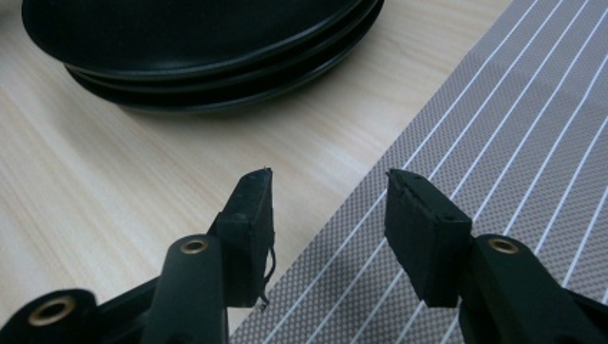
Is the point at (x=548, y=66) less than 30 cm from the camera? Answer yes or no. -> Yes
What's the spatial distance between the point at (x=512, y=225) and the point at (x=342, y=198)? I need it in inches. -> About 2.9 in
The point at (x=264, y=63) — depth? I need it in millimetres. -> About 145 mm
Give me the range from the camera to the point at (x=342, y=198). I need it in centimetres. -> About 14.9 cm
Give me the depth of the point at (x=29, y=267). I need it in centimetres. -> About 14.6 cm
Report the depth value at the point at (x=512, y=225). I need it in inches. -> About 5.3 in
